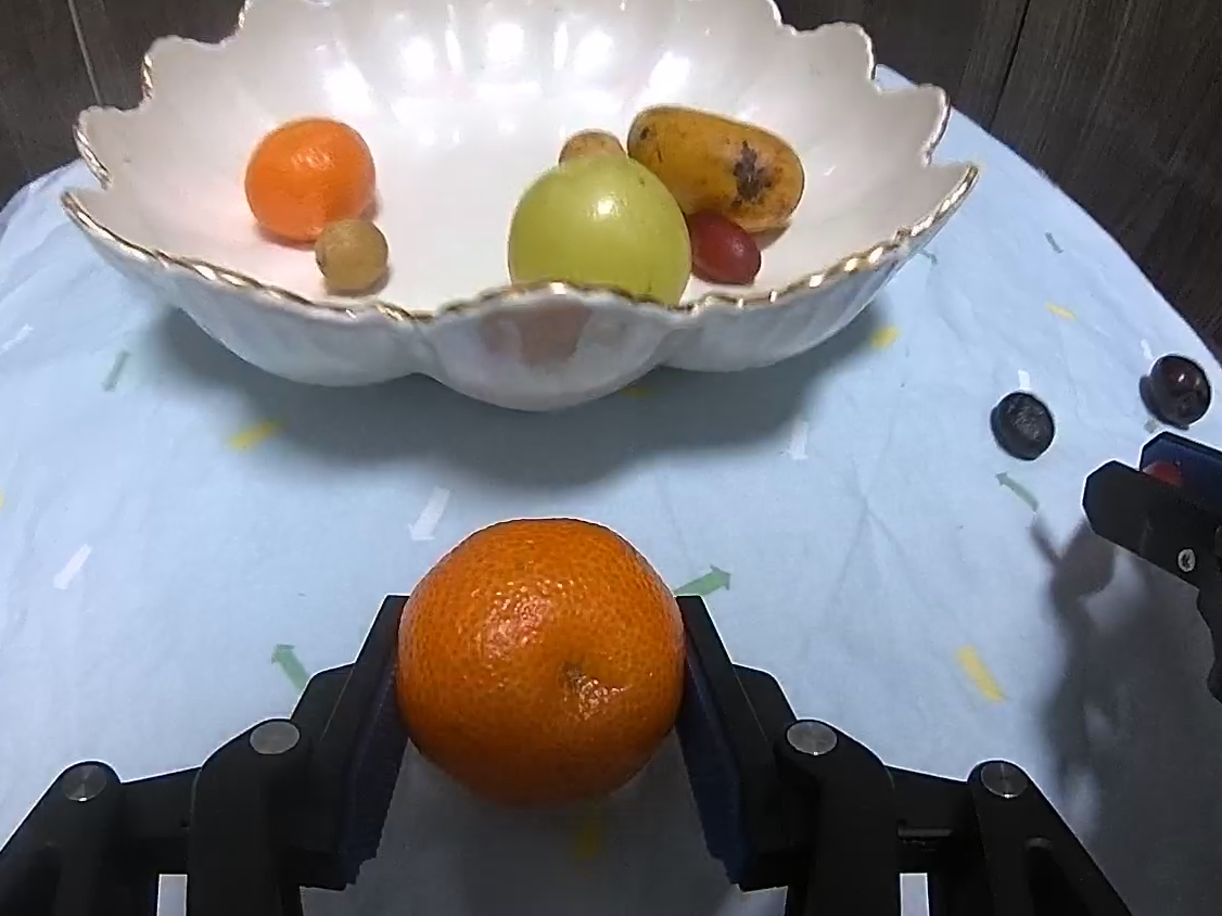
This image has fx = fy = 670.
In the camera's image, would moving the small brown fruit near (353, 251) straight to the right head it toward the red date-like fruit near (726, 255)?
Yes
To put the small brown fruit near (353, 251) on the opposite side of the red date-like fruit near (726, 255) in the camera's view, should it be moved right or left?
Right
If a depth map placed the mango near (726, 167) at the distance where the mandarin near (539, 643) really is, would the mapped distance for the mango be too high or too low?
Too low
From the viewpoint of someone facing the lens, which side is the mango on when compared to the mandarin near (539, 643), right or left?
Left
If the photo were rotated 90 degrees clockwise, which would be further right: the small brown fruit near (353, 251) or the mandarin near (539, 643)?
The small brown fruit
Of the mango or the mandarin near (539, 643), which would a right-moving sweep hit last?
The mango
